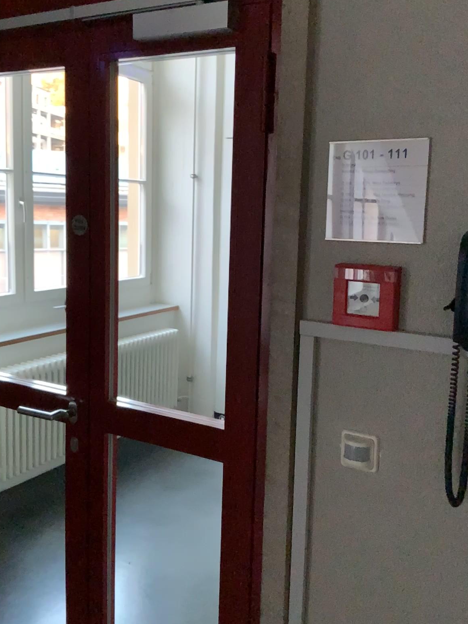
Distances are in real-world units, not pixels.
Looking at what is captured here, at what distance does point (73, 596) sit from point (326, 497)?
0.99m

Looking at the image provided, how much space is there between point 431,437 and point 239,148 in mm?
791

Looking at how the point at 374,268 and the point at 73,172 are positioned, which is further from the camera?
the point at 73,172

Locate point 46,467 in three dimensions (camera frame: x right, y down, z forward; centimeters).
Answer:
(-109, 90, 378)

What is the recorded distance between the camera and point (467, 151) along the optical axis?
1.24m

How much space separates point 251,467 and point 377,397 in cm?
42

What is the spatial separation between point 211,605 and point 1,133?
2766 mm

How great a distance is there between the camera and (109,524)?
1951mm

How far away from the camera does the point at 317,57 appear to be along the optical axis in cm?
137

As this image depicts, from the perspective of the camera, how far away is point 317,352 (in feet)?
4.84

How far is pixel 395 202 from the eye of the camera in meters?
1.32

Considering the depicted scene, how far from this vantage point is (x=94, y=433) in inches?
74.7

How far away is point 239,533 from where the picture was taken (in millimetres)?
1701

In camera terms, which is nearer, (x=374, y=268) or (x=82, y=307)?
(x=374, y=268)

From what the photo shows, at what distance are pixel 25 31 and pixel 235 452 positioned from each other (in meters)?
1.34

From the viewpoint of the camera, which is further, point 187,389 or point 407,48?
point 187,389

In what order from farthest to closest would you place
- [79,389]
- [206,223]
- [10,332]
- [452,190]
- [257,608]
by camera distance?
[206,223], [10,332], [79,389], [257,608], [452,190]

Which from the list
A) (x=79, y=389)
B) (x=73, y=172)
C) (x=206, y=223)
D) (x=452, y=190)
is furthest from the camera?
(x=206, y=223)

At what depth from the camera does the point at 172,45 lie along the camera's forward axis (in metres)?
1.58

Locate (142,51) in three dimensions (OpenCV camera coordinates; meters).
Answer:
(-0.23, -0.67, 1.62)

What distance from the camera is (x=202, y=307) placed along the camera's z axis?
16.0ft

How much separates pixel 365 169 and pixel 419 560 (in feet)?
2.77

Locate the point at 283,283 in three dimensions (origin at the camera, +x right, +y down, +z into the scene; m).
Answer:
(0.11, -0.06, 1.43)
